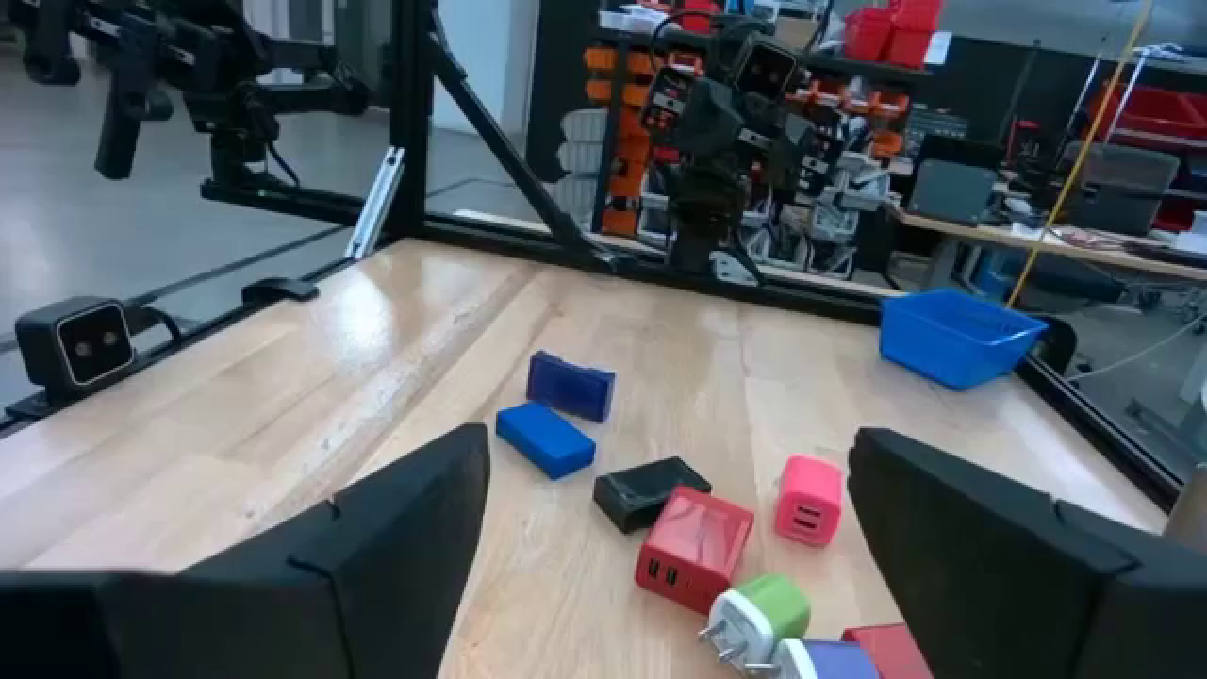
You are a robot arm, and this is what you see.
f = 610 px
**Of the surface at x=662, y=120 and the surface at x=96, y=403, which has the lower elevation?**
The surface at x=96, y=403 is lower.

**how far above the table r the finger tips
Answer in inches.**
I'd estimate 6.8 in.

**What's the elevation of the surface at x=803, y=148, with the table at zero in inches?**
It's 7.4 in up.

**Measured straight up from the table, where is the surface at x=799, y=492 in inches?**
It's 1.3 in up.

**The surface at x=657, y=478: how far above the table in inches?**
Its height is 0.7 in.

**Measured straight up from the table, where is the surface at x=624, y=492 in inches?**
Its height is 0.7 in.

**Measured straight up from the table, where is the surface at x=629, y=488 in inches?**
Its height is 0.7 in.

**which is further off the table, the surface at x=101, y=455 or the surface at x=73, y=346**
It's the surface at x=73, y=346.

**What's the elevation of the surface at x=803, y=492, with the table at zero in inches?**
It's 1.3 in up.

